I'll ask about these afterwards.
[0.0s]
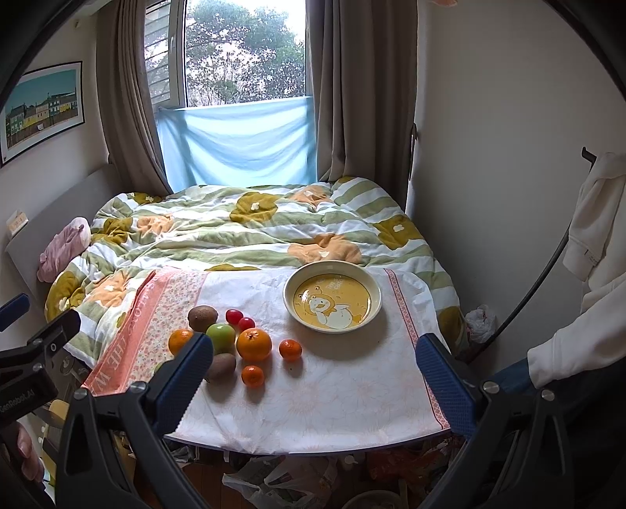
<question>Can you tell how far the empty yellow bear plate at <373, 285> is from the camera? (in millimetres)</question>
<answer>501</answer>
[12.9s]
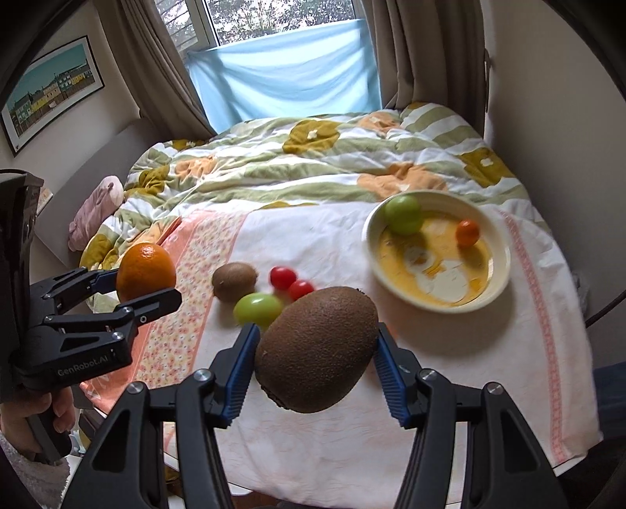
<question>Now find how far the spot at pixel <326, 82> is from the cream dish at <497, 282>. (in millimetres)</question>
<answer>1445</answer>
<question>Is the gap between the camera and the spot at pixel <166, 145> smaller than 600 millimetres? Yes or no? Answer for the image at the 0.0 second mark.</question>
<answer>No.</answer>
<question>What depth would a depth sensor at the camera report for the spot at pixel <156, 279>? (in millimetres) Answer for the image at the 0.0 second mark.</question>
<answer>549</answer>
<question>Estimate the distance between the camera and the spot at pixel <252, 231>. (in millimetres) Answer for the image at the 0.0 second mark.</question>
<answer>1027</answer>
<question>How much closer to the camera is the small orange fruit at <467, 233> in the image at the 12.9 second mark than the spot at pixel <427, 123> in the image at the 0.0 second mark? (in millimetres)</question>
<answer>829</answer>
